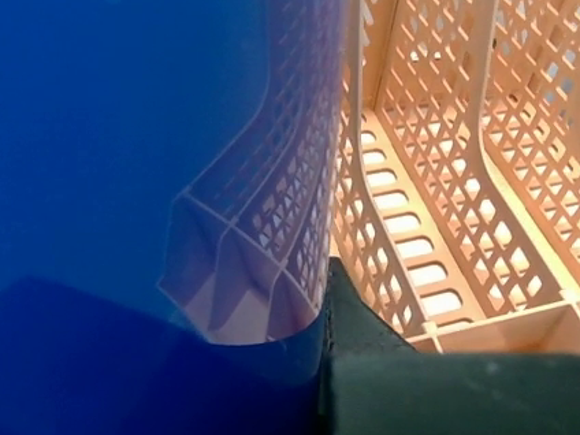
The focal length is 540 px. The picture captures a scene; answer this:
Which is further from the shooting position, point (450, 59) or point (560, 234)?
point (560, 234)

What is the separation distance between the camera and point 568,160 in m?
0.363

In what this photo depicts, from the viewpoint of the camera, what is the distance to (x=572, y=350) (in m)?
0.274

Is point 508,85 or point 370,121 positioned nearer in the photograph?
point 508,85

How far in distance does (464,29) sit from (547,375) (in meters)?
0.336

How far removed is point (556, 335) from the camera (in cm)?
28.3

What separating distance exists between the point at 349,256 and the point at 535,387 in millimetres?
334

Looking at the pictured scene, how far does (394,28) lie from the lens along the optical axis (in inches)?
16.28

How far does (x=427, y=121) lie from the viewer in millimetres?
394

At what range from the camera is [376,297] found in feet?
1.066

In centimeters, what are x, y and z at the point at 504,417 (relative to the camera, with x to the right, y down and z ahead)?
(1.3, 1.2, 3.1)

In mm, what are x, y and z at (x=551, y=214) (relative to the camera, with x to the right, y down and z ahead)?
(201, -3, 397)

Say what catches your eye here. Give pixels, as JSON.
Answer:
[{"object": "folder", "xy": [93, 145]}]

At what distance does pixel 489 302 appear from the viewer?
0.348 m

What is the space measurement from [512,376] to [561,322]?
28.1cm

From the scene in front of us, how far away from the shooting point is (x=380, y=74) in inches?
17.80

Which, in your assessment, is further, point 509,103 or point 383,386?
point 509,103

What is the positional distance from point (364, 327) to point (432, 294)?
293mm
